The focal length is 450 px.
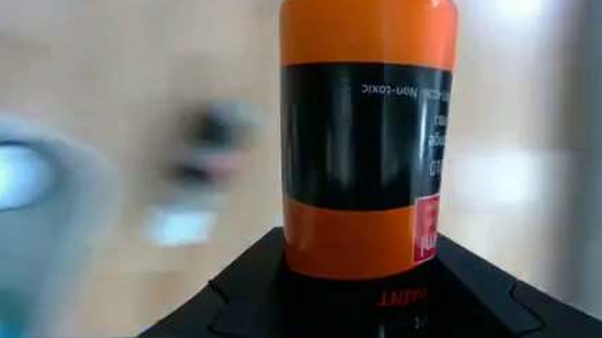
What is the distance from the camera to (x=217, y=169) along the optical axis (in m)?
0.298

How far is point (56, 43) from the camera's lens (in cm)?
28.8

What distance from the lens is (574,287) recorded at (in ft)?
1.589

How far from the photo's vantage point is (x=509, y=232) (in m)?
0.444

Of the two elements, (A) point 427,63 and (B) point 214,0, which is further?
(B) point 214,0

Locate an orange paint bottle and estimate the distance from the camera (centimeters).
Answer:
(366,162), 7.7 centimeters

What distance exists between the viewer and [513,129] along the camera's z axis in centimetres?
44.2

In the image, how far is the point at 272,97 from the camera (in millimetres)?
344

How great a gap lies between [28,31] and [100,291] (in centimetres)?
17.1

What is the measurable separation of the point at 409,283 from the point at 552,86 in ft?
1.518

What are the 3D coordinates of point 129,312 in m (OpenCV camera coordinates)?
(-0.116, 0.098, 0.310)

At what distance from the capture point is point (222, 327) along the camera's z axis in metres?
0.061

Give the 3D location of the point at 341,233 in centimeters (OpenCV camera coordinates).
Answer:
(0.7, 1.1, 8.0)

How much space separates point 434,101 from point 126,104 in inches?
10.55

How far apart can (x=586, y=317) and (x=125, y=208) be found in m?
0.291

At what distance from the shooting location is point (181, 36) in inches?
12.49

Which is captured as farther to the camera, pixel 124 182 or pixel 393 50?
pixel 124 182

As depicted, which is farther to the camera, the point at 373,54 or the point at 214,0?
the point at 214,0
